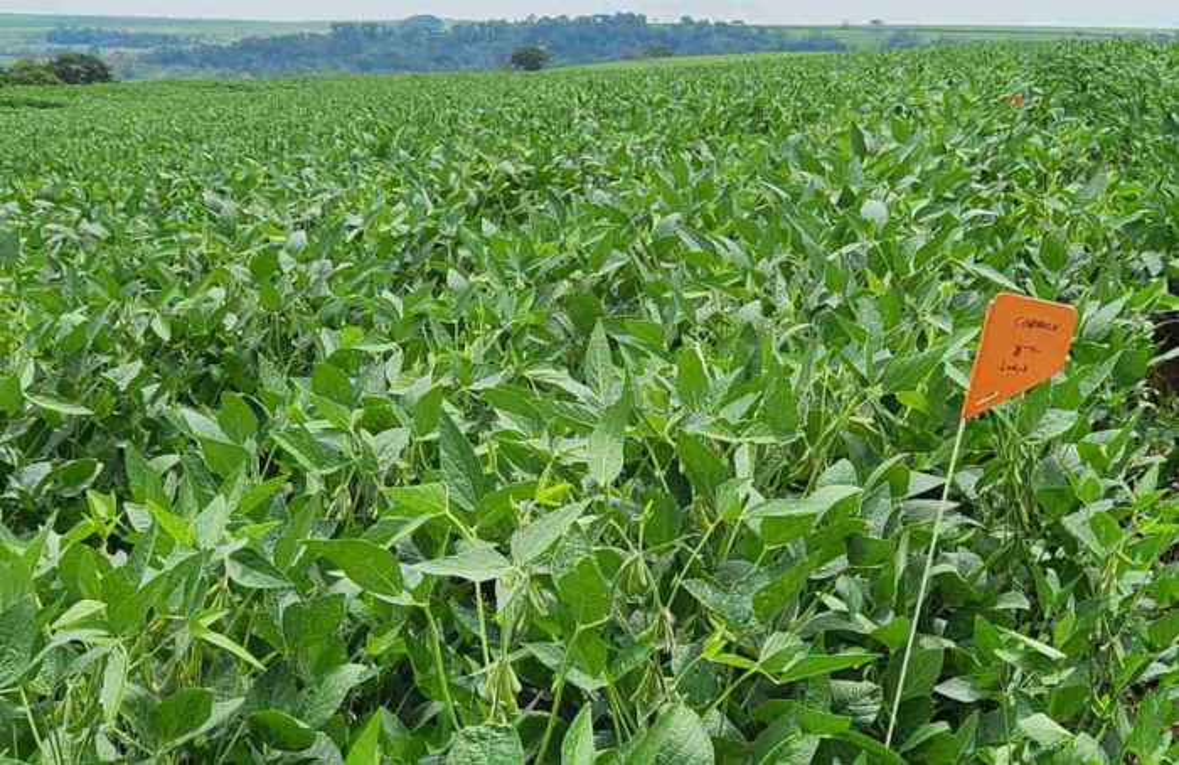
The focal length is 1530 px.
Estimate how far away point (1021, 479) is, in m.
1.799
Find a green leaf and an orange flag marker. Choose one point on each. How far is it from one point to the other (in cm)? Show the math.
Green leaf: pixel (822, 664), depth: about 137.4 cm
Orange flag marker: pixel (1018, 349), depth: about 163.1 cm
Difference in the image plane: about 37.9 cm
Depth difference = 163.1 - 137.4 = 25.7 cm
Total distance = sqrt(difference in the image plane^2 + depth difference^2) = sqrt(37.9^2 + 25.7^2) = 45.8 cm
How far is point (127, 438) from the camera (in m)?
2.418
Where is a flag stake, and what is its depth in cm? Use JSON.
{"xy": [925, 582], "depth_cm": 149.3}
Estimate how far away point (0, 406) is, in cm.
211.8
